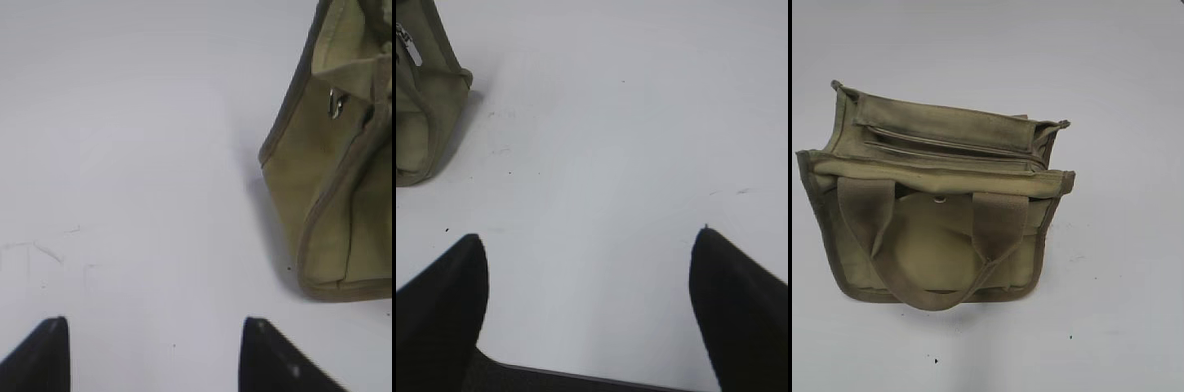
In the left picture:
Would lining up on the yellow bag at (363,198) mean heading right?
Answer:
yes
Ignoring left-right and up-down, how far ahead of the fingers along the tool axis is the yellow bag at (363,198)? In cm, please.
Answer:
20.7 centimetres
